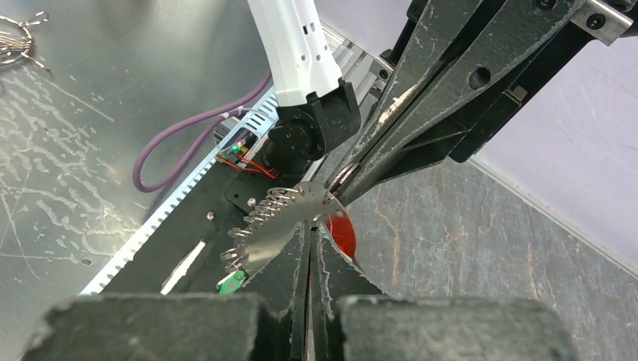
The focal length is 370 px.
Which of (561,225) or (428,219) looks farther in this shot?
(561,225)

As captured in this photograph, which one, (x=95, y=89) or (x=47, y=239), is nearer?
(x=47, y=239)

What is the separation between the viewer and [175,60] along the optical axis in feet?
1.730

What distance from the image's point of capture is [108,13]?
1.712 feet

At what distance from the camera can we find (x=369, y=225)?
0.519 meters

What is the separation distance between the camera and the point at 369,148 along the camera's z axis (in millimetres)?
164

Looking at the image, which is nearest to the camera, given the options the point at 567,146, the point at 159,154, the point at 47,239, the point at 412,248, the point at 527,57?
the point at 527,57

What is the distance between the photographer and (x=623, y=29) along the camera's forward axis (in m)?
0.139

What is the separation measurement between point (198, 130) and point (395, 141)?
38.1 centimetres

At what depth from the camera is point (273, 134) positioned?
0.424m

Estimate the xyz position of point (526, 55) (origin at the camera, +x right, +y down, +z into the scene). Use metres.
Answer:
(0.079, -0.048, 0.142)

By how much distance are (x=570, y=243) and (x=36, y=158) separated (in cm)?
81.2

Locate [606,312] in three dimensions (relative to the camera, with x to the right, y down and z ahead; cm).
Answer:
(47.7, 21.9, 61.1)

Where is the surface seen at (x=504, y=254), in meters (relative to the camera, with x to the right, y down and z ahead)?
(0.295, 0.117, 0.588)

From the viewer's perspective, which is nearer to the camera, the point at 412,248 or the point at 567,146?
the point at 412,248

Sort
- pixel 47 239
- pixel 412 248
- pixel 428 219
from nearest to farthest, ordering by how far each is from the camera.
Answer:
pixel 47 239
pixel 412 248
pixel 428 219

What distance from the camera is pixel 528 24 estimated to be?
0.138 m

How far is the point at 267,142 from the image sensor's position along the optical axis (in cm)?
48.1

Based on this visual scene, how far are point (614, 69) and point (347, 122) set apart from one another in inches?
16.64

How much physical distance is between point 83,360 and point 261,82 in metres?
0.547

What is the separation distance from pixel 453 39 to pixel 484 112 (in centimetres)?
4.6

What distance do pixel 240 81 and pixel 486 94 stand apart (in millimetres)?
443

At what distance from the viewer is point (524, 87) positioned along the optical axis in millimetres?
176
